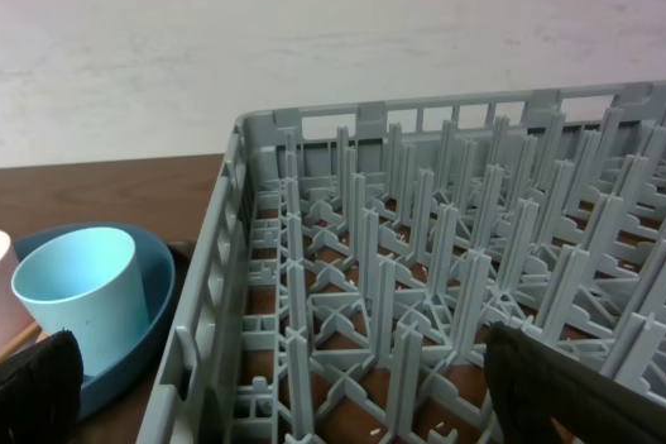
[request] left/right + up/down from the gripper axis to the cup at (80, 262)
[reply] 0.141 m to the left / 0.082 m down
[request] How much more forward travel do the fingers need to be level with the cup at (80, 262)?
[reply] About 0.180 m
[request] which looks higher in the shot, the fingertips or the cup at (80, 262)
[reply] The cup at (80, 262)
